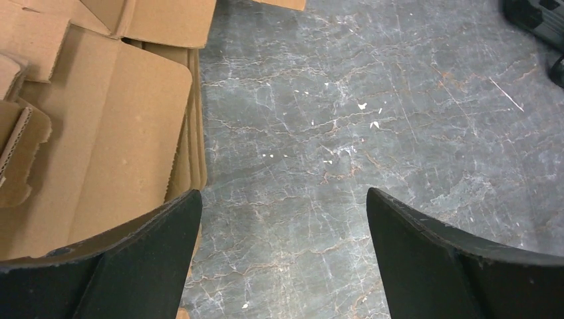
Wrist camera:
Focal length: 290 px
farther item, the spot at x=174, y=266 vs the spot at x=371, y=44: The spot at x=371, y=44.
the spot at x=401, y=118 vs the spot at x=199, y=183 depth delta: 11.0 cm.
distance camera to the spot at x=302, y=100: 29.3 cm.
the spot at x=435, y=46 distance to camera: 36.4 cm.
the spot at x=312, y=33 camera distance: 31.2 cm.
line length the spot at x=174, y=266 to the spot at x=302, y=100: 21.5 cm.
